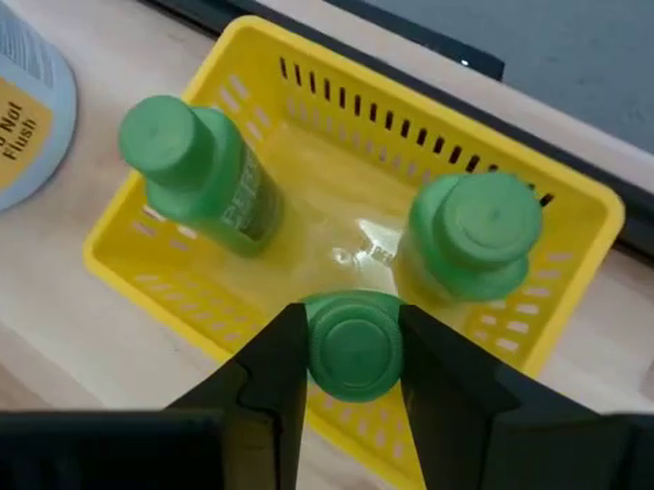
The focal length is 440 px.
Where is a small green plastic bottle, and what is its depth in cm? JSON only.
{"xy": [353, 339], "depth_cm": 9.3}
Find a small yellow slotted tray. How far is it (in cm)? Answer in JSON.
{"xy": [556, 198], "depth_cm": 15.3}
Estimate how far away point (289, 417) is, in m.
0.071
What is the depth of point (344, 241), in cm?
20.2
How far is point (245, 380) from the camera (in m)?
0.067
